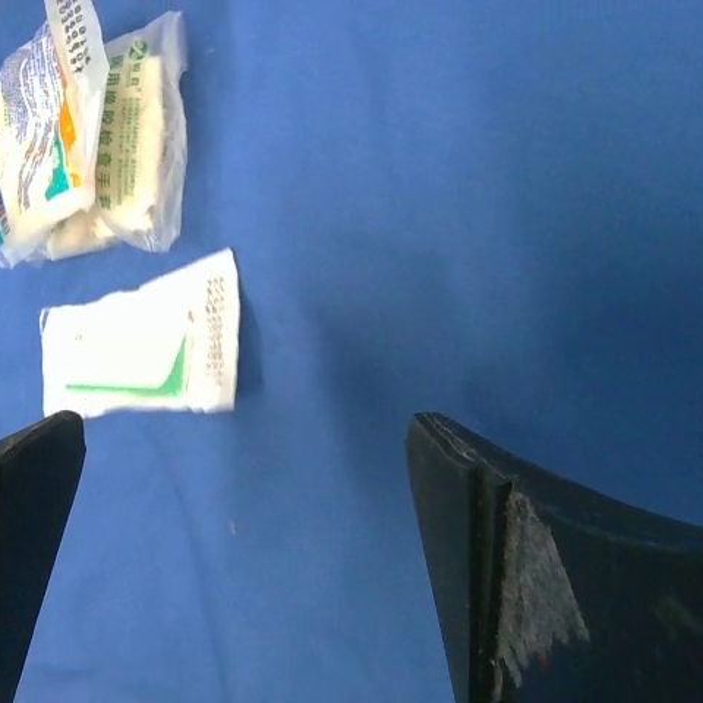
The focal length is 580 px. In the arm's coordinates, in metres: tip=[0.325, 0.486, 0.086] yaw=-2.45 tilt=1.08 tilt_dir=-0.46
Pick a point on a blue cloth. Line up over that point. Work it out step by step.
Blue cloth: pixel (473, 204)
Going straight down, the gripper lands at: (347, 414)
Gap right in the picture: about 0.044 m
Gap up in the picture: about 0.063 m
Picture right, in the arm's axes = (cos(yaw), sin(yaw)) = (cos(-2.45), sin(-2.45)) = (-0.770, -0.638)
Picture up, in the arm's axes = (-sin(yaw), cos(yaw)) = (0.638, -0.770)
Move = gap right * picture right + gap up * picture up = 0.044 * (-0.770, -0.638) + 0.063 * (0.638, -0.770) = (0.006, -0.077) m
New position = tip + move = (0.325, 0.486) + (0.006, -0.077) = (0.331, 0.409) m
Length of the move = sqrt(0.006^2 + (-0.077)^2) = 0.077 m
Lined up before the move (within 0.02 m)? 0.077 >= 0.02, so no
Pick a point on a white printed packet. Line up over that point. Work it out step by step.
White printed packet: pixel (151, 347)
Going straight down, the gripper lands at: (347, 414)
Gap right in the picture: about -0.093 m
Gap up in the picture: about 0.026 m
Picture right, in the arm's axes = (cos(yaw), sin(yaw)) = (cos(-2.45), sin(-2.45)) = (-0.770, -0.638)
Picture up, in the arm's axes = (-sin(yaw), cos(yaw)) = (0.638, -0.770)
Move = gap right * picture right + gap up * picture up = -0.093 * (-0.770, -0.638) + 0.026 * (0.638, -0.770) = (0.088, 0.039) m
New position = tip + move = (0.325, 0.486) + (0.088, 0.039) = (0.413, 0.525) m
Length of the move = sqrt(0.088^2 + 0.039^2) = 0.096 m
Lined up before the move (within 0.02 m)? 0.096 >= 0.02, so no
